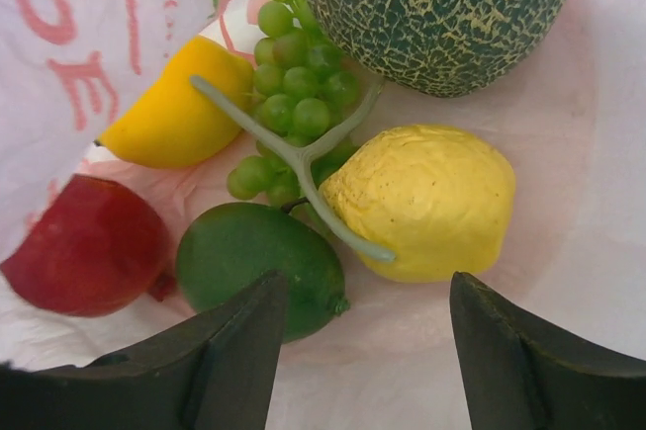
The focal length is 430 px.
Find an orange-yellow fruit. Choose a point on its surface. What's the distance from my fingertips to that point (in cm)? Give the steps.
Where the fingertips would meet: at (366, 280), depth ≈ 14.9 cm
Orange-yellow fruit: at (172, 110), depth ≈ 20.8 cm
Ahead = object depth − fingertip depth = 20.8 − 14.9 = 5.9 cm
Right of the fingertips ≈ -9.6 cm
Down from the fingertips ≈ -7.5 cm
Distance = √(ahead² + right² + down²) = √(5.9² + (-9.6)² + (-7.5)²) = 13.5 cm
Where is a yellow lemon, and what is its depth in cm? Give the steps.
Position in the image: (425, 199)
Edges: (369, 240), (504, 158)
Size in pixels = √((504 − 369)² + (240 − 158)²) = 158 px
True size ≈ 6.6 cm
Distance from the camera = focal length × true size / size in pixels = 430 × 6.6 / 158 = 18.0 cm
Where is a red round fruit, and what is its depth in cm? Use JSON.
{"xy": [82, 248], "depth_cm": 19.6}
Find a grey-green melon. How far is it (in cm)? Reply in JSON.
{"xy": [435, 36], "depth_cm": 15.4}
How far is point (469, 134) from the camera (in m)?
0.181
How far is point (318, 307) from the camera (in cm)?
19.2
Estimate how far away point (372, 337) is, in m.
0.225
